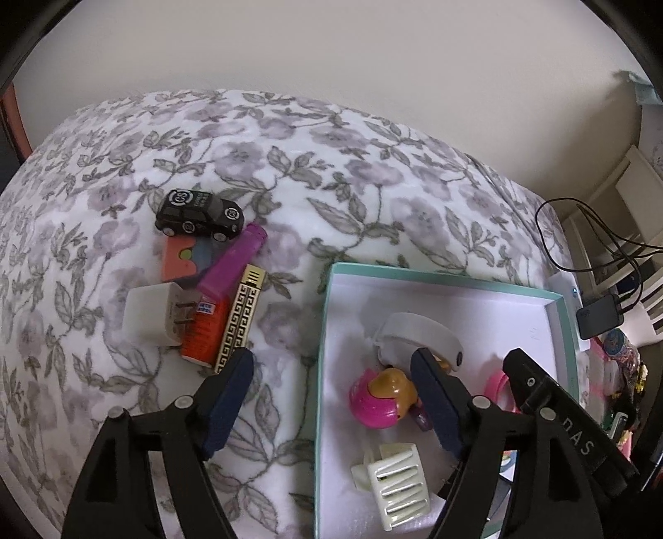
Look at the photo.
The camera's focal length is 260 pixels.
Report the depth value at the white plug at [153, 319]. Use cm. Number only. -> 13.5
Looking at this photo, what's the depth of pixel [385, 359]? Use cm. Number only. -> 17.2
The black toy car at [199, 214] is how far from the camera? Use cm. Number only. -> 16.3
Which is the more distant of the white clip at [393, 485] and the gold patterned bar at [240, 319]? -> gold patterned bar
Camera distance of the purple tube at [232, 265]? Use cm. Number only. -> 16.8
